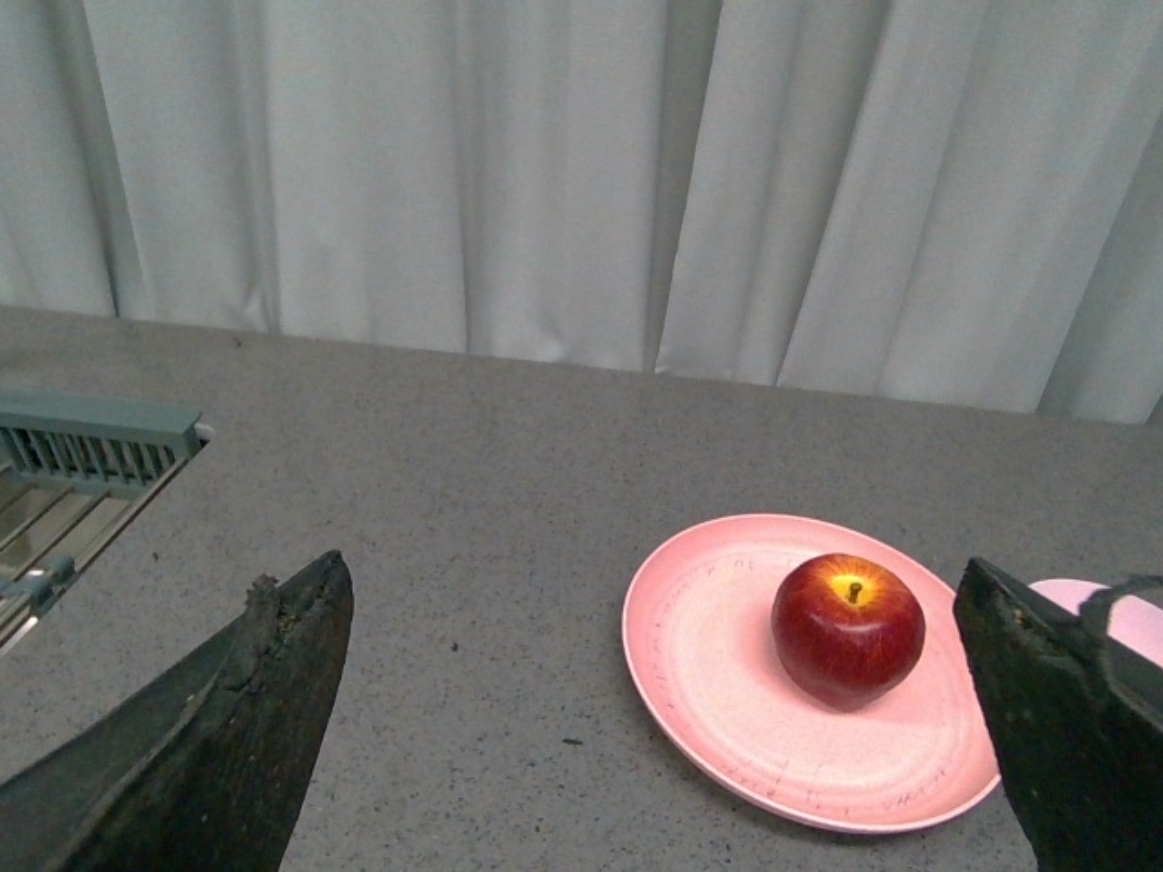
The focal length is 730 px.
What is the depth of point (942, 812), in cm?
35.0
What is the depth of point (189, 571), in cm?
49.0
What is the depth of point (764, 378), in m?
0.756
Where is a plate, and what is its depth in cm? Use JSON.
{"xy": [902, 763], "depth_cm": 39.0}
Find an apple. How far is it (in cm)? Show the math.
Position in the image: (845, 618)
Edges: (793, 680), (897, 576)
Apparent size = √((897 - 793)² + (680 - 576)²) = 147 px
Actual size ≈ 8.2 cm
Depth = focal length · actual size / apparent size = 730 · 8.2 / 147 = 40.7 cm
